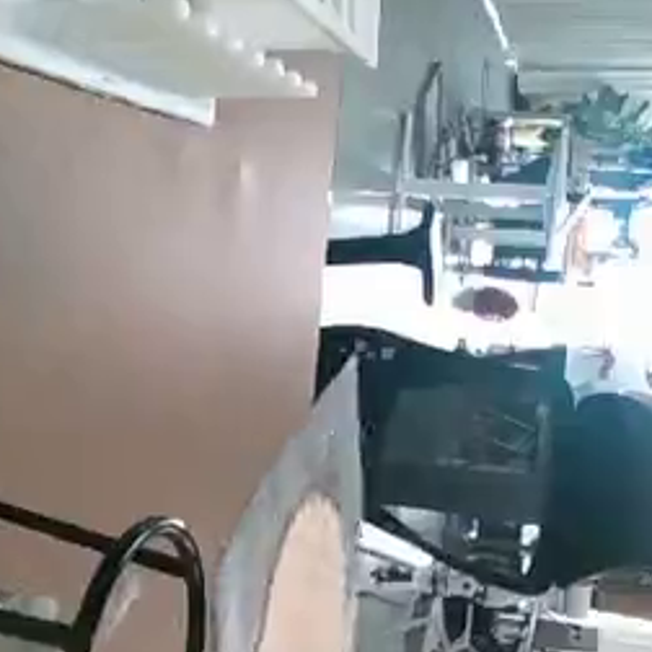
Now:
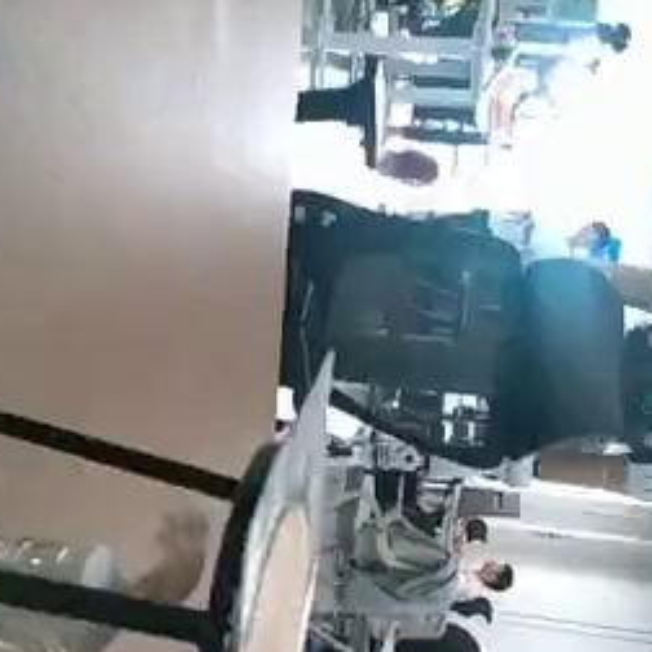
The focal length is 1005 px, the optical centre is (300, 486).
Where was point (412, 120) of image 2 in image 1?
[493, 259]
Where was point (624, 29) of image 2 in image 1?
out of view
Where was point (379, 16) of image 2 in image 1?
[459, 164]
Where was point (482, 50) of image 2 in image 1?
[556, 195]
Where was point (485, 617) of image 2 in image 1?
out of view
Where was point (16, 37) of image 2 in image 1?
[50, 220]
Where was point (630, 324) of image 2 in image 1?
out of view
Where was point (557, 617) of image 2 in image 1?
out of view
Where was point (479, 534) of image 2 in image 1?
out of view
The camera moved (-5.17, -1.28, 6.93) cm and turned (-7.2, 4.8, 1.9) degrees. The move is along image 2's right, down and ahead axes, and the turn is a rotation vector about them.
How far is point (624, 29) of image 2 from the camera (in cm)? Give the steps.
Same point in image 1: out of view, so can't triangulate
Depth ≈ 547.0 cm
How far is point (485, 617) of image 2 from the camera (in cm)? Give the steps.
Same point in image 1: out of view, so can't triangulate
Depth ≈ 654.5 cm
